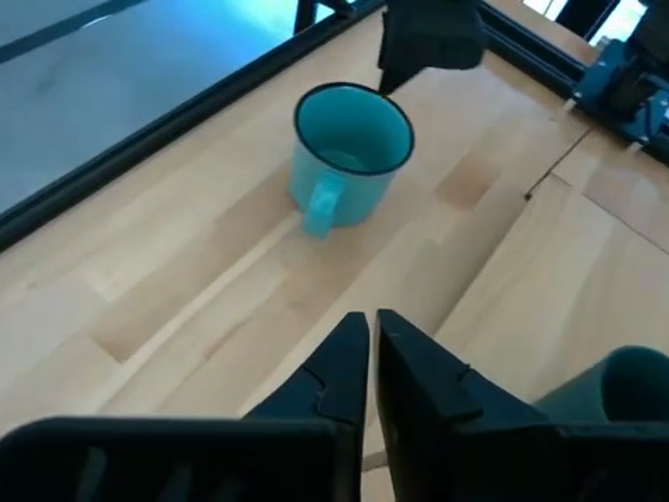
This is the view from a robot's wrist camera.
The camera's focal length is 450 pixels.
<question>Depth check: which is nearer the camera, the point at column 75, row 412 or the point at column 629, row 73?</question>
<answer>point at column 75, row 412</answer>
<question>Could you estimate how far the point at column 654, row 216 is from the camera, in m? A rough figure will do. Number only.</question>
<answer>0.58</answer>
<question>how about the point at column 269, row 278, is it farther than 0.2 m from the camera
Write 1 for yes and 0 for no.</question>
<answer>1</answer>
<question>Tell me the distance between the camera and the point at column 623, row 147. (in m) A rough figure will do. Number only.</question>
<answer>0.64</answer>
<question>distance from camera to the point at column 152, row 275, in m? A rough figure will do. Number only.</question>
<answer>0.40</answer>
